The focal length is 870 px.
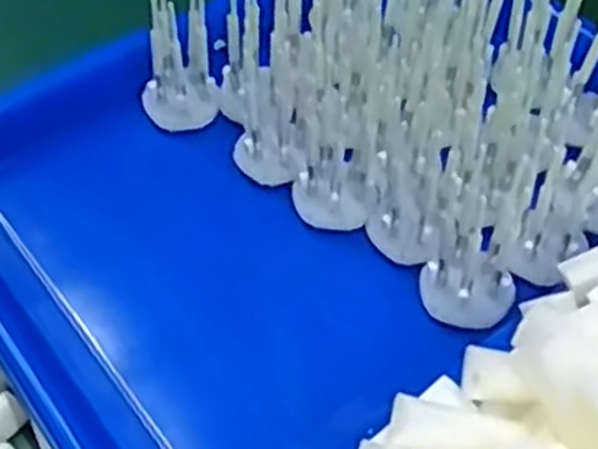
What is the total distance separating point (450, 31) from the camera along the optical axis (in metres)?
0.439

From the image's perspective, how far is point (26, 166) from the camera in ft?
1.392

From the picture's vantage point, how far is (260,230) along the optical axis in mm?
420

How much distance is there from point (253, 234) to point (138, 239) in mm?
55

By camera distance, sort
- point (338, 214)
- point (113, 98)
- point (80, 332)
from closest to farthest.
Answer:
point (80, 332)
point (338, 214)
point (113, 98)

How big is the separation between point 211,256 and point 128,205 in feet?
0.157

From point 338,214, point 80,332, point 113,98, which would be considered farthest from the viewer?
point 113,98

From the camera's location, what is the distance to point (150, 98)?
44.0cm

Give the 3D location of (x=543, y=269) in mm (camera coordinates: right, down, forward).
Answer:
(105, 20, 379)

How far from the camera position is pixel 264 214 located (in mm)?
421

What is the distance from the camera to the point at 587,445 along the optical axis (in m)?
0.278

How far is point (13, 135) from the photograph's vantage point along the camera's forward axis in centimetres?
42.2

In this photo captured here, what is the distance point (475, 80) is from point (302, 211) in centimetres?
11.4

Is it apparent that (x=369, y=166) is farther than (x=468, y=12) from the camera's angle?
No

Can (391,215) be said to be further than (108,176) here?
No

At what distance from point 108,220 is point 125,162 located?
36 mm

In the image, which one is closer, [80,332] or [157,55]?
[80,332]

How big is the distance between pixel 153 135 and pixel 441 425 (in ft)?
0.742

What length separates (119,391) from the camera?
0.341m

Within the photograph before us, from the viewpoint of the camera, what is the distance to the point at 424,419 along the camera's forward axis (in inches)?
11.51

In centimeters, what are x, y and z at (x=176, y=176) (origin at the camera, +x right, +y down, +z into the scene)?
(-6.2, -2.4, 43.6)

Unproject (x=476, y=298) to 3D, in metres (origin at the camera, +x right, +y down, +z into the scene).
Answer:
(0.075, 0.031, 0.368)

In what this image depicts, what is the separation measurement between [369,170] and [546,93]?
0.339 ft
